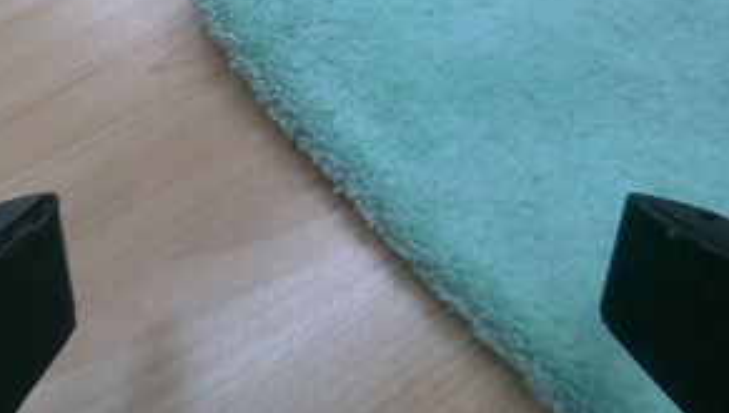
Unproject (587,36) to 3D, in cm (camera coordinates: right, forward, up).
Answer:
(5.6, 14.7, 4.3)

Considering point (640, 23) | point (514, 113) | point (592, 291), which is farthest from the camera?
point (640, 23)

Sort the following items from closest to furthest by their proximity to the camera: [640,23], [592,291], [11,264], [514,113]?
[11,264], [592,291], [514,113], [640,23]

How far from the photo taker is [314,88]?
0.425 ft

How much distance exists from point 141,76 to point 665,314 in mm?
139

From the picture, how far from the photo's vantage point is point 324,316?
0.411ft

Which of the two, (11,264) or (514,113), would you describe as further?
(514,113)

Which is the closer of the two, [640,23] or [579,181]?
[579,181]

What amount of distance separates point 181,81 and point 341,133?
0.190 feet

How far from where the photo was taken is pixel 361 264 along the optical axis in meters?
0.132

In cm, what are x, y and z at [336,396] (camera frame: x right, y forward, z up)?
(-0.6, 11.8, -4.2)

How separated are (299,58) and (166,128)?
43 mm

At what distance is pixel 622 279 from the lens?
0.084 meters

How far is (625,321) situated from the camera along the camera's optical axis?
0.276 ft

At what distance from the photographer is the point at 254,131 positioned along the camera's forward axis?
0.481 feet

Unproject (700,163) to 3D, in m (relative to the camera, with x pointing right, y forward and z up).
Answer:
(0.072, 0.127, 0.009)

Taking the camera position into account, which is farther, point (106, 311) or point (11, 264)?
point (106, 311)

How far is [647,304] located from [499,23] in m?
0.091

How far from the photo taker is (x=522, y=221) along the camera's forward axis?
0.114 m

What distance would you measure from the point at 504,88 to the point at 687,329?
2.99 inches

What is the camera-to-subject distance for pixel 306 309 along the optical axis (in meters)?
0.126

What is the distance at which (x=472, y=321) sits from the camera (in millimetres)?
126
